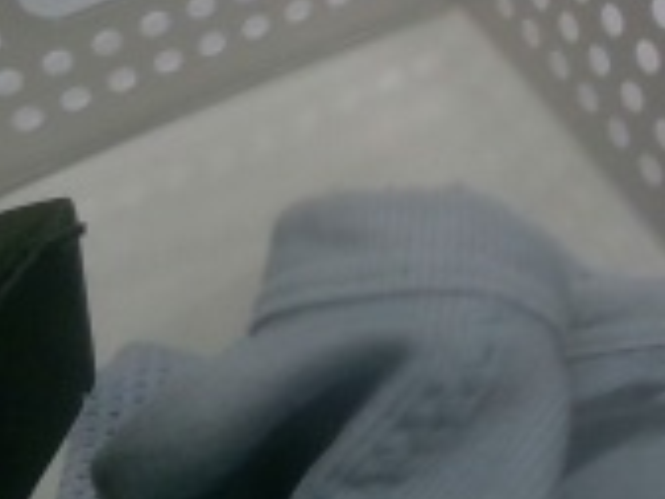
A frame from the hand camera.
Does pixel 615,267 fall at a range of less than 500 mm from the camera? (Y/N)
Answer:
Y
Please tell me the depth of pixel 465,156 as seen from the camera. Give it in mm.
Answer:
266 mm
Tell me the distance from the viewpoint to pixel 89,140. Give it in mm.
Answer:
273 mm
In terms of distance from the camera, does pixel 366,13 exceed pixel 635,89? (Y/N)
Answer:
Y
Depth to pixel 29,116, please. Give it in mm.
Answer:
257 mm
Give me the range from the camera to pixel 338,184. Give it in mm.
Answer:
265 mm
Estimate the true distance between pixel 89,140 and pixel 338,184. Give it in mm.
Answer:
79 mm
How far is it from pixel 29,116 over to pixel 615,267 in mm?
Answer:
177 mm
